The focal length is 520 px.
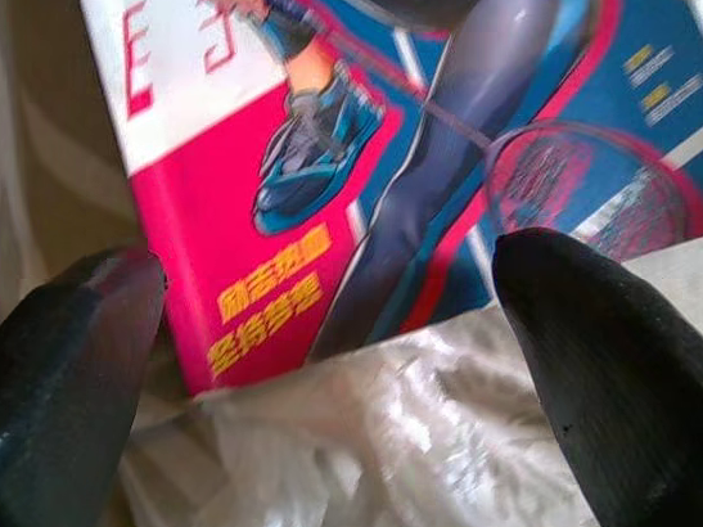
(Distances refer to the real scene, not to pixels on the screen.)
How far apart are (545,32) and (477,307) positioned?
6.4 cm

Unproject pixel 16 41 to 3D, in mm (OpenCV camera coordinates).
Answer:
(-85, -56, 126)

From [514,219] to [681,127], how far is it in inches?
1.69

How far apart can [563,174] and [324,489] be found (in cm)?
8.5

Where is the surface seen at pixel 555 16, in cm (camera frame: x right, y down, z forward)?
(4.6, -5.6, 11.6)

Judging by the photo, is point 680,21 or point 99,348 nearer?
point 99,348

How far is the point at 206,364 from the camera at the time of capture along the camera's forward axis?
0.346 ft

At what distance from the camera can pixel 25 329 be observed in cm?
6.2

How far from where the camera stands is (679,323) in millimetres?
65

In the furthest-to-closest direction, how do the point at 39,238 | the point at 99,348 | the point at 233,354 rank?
the point at 39,238 → the point at 233,354 → the point at 99,348

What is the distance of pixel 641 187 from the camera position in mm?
113

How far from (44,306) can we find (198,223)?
0.153 feet

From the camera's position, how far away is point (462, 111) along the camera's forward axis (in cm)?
11.5

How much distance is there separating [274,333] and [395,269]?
0.029 meters

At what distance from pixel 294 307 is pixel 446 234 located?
3.6 centimetres

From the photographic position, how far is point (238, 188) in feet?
0.365

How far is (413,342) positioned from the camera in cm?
11.1

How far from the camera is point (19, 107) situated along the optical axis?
0.125m

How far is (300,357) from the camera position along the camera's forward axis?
107 millimetres

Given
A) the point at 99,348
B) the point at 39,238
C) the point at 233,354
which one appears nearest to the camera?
the point at 99,348

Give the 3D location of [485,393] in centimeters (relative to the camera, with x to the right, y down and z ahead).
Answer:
(2.8, 2.8, 11.2)

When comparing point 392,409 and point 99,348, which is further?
point 392,409
